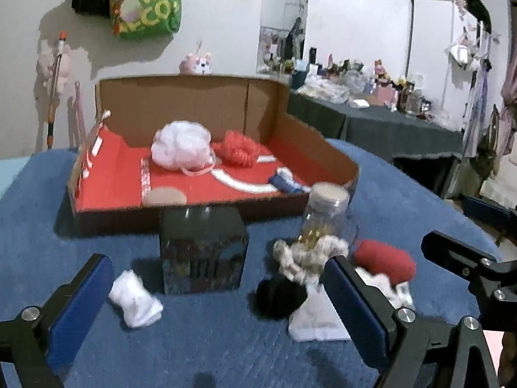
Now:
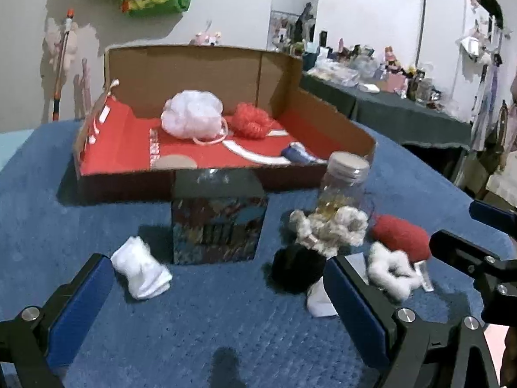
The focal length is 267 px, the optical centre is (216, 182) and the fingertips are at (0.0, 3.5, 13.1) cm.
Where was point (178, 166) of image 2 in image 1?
[167, 202]
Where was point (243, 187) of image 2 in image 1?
[226, 225]
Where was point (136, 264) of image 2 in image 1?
[129, 296]
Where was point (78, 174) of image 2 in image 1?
[74, 211]
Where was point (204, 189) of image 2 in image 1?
[189, 229]
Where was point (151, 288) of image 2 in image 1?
[144, 317]
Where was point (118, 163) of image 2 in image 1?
[111, 196]
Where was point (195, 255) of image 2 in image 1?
[184, 286]
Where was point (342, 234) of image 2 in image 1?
[322, 263]
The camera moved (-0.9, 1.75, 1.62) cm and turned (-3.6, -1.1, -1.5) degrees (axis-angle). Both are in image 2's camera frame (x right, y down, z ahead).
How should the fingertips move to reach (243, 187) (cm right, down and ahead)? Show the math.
In image 1: (226, 225)
Lens distortion: small
Corrected for the turn = (226, 225) rotated by (3.6, 1.1, 1.5) degrees = (230, 208)
Disparity in y = 208 - 187 = 21 px
Pixels from centre = 208 - 182 = 26 px
Depth = (focal length · move down - pixels from centre · move ahead) / disparity = (267 · 1.75 - 26 · 1.62) / 21 = (467.25 - 42.12) / 21 = 425.13 / 21 = 20.2 cm
Right of the camera = (x - centre x) · depth / focal length = (243 - 216) · 20.2 / 267 = 2.0 cm
Down from the camera = (y - centre y) · depth / focal length = (187 - 182) · 20.2 / 267 = 0.4 cm
From the fingertips = (right, down, depth) - fingertips = (2.0, 0.4, 20.2) - (0.0, 3.5, 13.1) = (2.0, -3.1, 7.1) cm
Would closing now pinch that exact spot? no
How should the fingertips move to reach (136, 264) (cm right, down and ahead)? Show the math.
In image 1: (129, 296)
Lens distortion: too large to triangulate
Estimated depth ≈ 17.6 cm
Right of the camera ≈ -5.6 cm
Down from the camera ≈ 5.8 cm
From the fingertips = (right, down, depth) - fingertips = (-5.6, 5.8, 17.6) - (0.0, 3.5, 13.1) = (-5.6, 2.3, 4.5) cm
Would closing now pinch that exact spot? no
